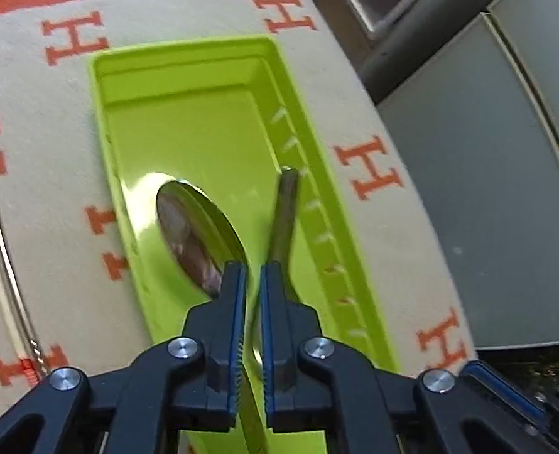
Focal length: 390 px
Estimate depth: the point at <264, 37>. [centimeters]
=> 22.0
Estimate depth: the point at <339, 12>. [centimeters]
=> 70.5
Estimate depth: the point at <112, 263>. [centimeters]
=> 20.4
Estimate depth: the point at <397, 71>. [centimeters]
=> 71.7
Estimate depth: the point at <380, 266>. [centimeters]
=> 26.8
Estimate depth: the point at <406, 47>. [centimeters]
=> 64.1
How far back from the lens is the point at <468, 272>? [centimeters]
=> 66.5
